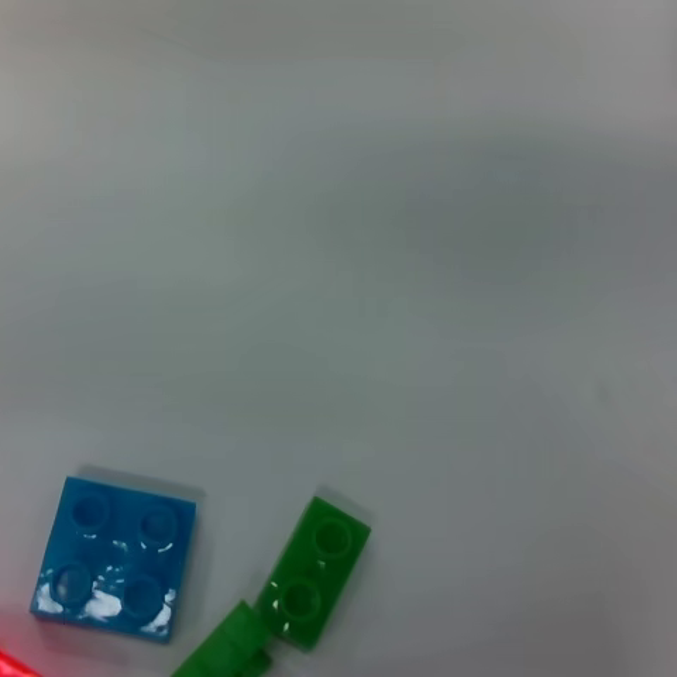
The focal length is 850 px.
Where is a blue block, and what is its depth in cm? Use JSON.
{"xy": [117, 543], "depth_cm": 19.2}
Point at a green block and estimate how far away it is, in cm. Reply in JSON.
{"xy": [296, 602], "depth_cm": 19.0}
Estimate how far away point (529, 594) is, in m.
0.203
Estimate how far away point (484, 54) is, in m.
0.266
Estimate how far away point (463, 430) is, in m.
0.218
